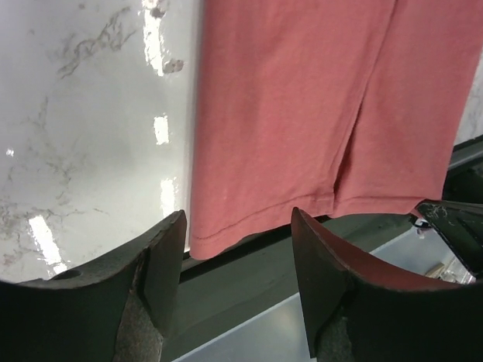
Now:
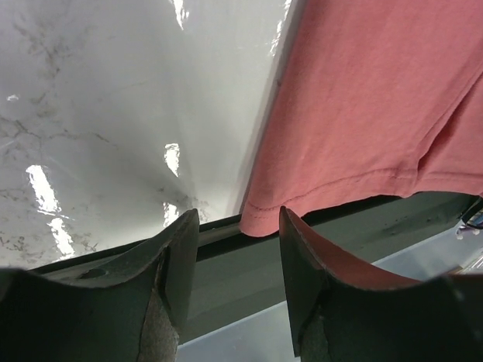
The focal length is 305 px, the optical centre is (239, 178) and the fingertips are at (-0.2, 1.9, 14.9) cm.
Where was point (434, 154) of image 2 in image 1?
[343, 180]
